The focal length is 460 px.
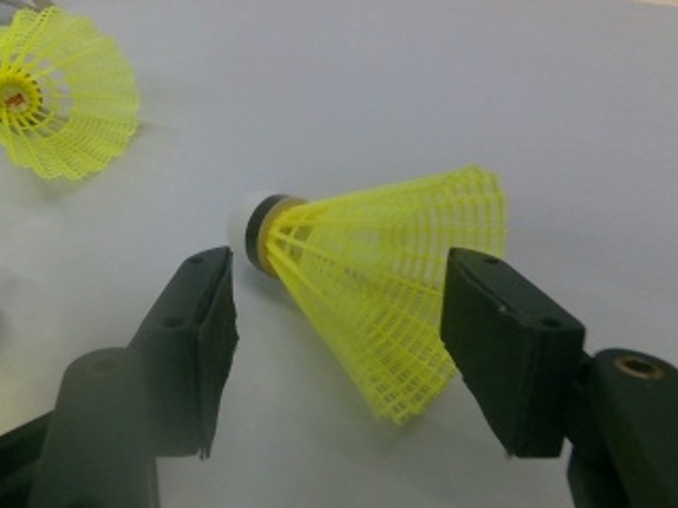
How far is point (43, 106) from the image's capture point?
211 millimetres

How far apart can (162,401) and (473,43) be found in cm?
23.0

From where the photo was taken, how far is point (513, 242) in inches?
6.45

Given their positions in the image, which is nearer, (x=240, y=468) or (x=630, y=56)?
(x=240, y=468)

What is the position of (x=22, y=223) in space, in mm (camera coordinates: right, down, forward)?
(-130, -13, 177)

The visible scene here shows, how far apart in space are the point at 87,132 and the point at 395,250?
0.521 ft

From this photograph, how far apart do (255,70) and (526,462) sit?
0.669ft

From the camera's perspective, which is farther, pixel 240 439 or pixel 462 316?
pixel 240 439

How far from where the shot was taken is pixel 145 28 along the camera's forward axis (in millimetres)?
263

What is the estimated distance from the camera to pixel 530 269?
15.7 centimetres

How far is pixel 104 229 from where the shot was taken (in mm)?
174

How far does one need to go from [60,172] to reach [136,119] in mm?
46

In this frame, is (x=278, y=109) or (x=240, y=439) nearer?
(x=240, y=439)

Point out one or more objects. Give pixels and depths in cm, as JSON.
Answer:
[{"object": "yellow shuttlecock", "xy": [380, 286], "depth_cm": 13.4}]

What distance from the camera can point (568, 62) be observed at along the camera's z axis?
222mm

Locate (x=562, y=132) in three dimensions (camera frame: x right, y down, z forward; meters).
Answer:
(0.090, -0.050, 0.195)

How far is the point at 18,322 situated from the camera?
0.496ft

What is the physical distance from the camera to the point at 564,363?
7.1 cm
